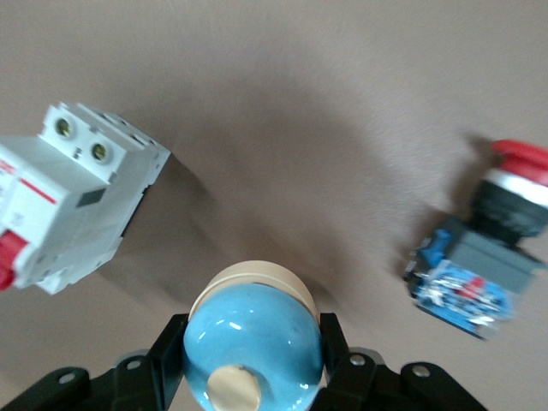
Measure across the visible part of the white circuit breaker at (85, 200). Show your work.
Real size ≈ 8.2 cm
Edge pixels: (85, 105), (85, 276)
Apparent size = 276 − 105 = 171 px
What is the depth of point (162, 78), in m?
0.163
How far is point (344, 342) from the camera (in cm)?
12.7
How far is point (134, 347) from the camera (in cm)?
19.7
